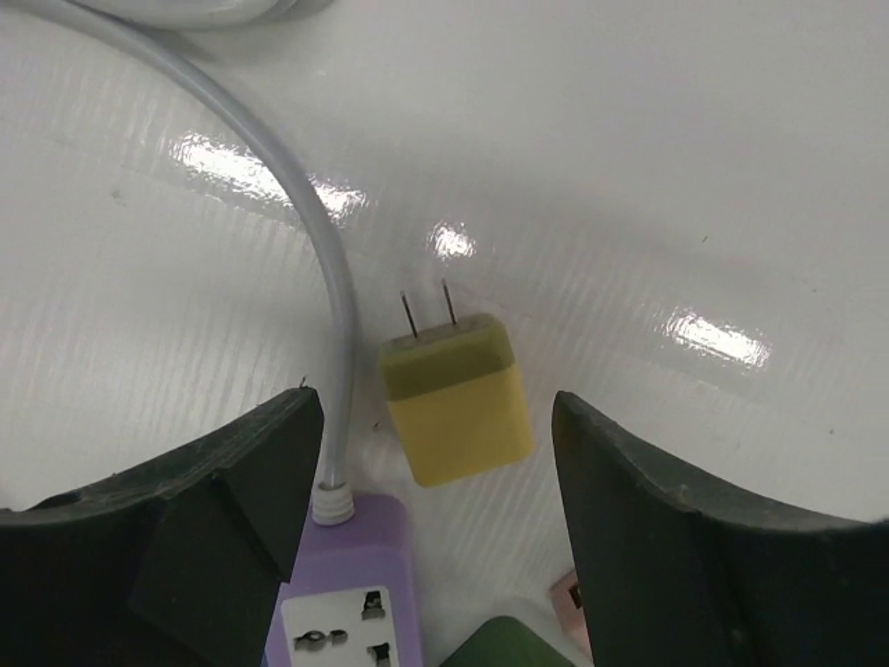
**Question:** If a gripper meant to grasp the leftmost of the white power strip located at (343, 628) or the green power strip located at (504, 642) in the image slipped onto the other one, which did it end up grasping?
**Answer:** the green power strip

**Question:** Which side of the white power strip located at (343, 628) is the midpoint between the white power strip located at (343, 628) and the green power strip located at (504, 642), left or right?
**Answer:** right

